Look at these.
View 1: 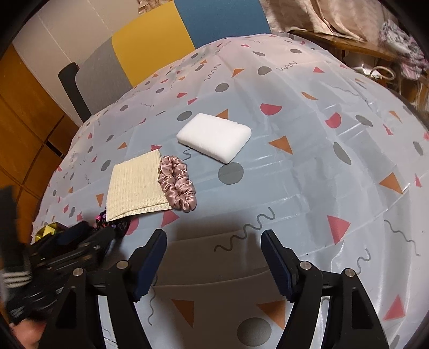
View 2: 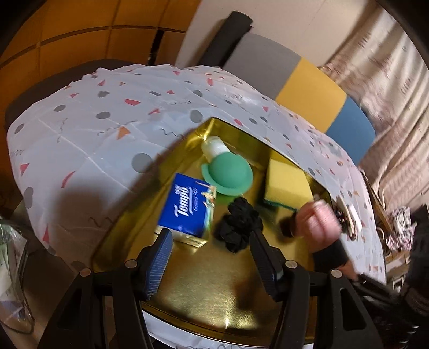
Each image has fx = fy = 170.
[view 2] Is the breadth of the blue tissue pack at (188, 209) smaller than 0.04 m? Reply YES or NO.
NO.
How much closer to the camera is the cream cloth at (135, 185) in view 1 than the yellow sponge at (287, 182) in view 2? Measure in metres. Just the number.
0.030
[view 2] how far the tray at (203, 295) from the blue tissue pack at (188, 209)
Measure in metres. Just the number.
0.094
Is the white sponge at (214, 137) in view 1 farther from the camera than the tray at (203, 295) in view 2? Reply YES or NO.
YES.
